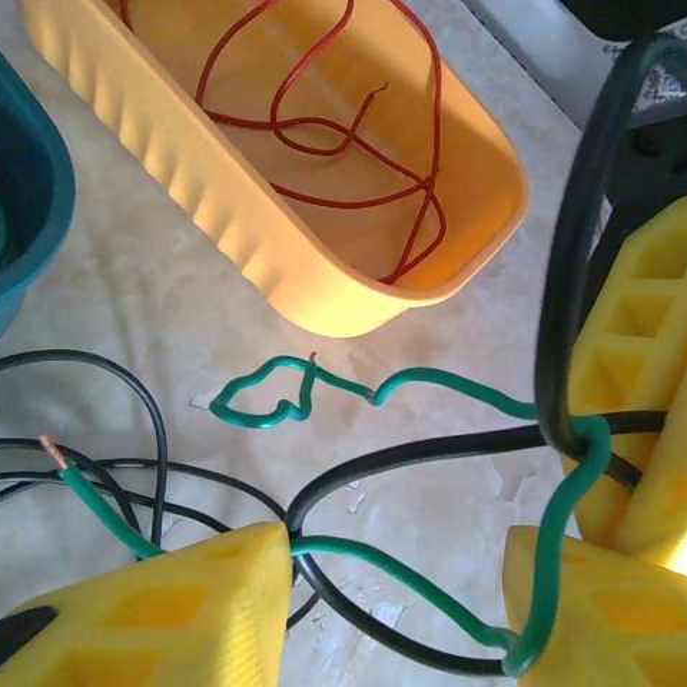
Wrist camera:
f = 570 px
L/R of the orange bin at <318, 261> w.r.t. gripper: Left
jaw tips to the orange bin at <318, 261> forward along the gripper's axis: 12.9 centimetres
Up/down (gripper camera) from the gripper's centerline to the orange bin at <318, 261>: Up
